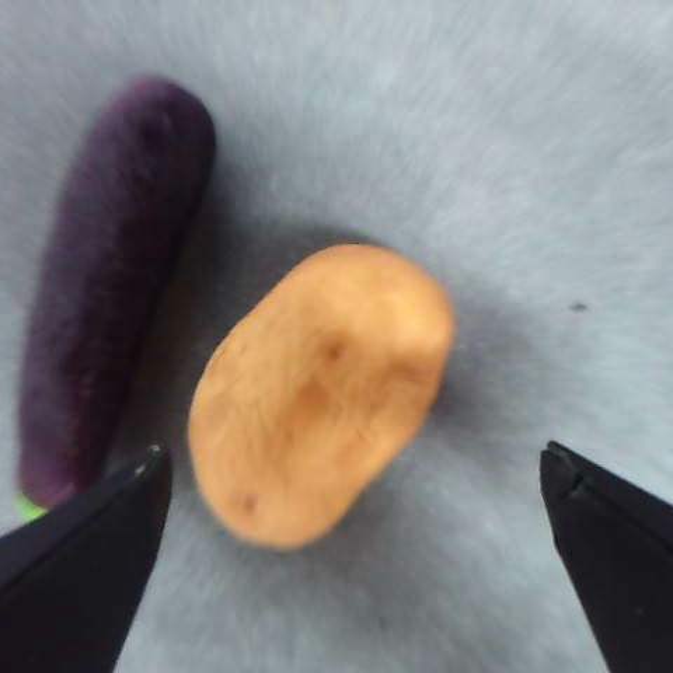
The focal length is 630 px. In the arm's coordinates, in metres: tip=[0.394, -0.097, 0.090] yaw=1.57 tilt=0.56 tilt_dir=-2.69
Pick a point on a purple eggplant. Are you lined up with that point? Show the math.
Purple eggplant: at (111, 279)
Spot straight below the gripper: (426, 451)
Gap right in the image: about -0.095 m
Gap up in the image: about 0.057 m
Image right, in the arm's axes = (cos(yaw), sin(yaw)) = (cos(1.57), sin(1.57)) = (0.001, 1.000)
Image up, in the arm's axes = (-sin(yaw), cos(yaw)) = (-1.000, 0.001)
Move = gap right * image right + gap up * image up = -0.095 * (0.001, 1.000) + 0.057 * (-1.000, 0.001) = (-0.057, -0.095) m
Goal = tip + move = (0.394, -0.097) + (-0.057, -0.095) = (0.337, -0.192) m
Length of the move = sqrt((-0.057)^2 + (-0.095)^2) = 0.111 m
Lined up (within 0.02 m)? 0.111 >= 0.02, so no
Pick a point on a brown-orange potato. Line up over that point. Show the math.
Brown-orange potato: at (318, 393)
Spot straight below the gripper: (426, 451)
Gap right in the image: about -0.018 m
Gap up in the image: about 0.017 m
Image right, in the arm's axes = (cos(yaw), sin(yaw)) = (cos(1.57), sin(1.57)) = (0.001, 1.000)
Image up, in the arm's axes = (-sin(yaw), cos(yaw)) = (-1.000, 0.001)
Move = gap right * image right + gap up * image up = -0.018 * (0.001, 1.000) + 0.017 * (-1.000, 0.001) = (-0.017, -0.018) m
Goal = tip + move = (0.394, -0.097) + (-0.017, -0.018) = (0.377, -0.115) m
Length of the move = sqrt((-0.017)^2 + (-0.018)^2) = 0.025 m
Lined up already (within 0.02 m)? 0.025 >= 0.02, so no
